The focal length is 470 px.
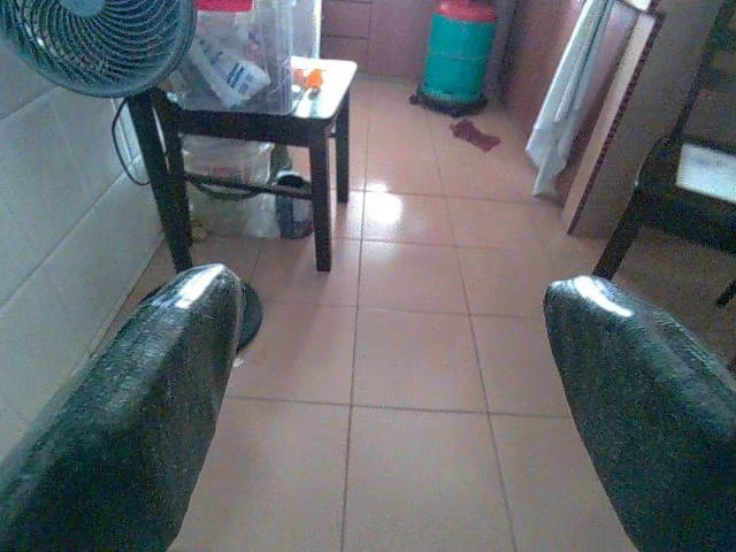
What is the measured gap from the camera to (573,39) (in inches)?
49.42

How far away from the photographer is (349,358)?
3.281 feet

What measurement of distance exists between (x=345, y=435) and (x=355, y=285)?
0.40m

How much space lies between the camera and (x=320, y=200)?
105.9 cm

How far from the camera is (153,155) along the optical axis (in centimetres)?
80.5

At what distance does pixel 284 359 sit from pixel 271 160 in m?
0.54

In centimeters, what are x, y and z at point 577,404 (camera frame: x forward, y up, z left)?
(8.8, -2.5, -4.0)

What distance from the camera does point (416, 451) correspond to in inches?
33.82

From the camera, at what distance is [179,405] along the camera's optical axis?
71 mm

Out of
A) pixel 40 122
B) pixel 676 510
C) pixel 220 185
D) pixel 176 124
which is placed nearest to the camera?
pixel 676 510

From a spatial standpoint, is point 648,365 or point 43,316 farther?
point 43,316

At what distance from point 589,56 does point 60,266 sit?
4.400 ft

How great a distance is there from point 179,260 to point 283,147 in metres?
0.52

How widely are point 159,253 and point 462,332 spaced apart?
788 millimetres

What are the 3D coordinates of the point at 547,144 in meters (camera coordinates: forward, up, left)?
(1.443, 0.393, -0.555)

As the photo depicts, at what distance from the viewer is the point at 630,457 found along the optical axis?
0.07m

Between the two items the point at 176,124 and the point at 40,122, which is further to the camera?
the point at 176,124

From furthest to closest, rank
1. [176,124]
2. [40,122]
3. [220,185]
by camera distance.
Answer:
[220,185], [176,124], [40,122]

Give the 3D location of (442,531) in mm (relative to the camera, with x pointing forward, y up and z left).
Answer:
(764, -428, -120)

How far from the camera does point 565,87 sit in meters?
1.30

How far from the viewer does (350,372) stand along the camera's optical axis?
0.97 meters

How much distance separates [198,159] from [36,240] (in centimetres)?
40.7

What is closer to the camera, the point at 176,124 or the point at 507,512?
the point at 507,512
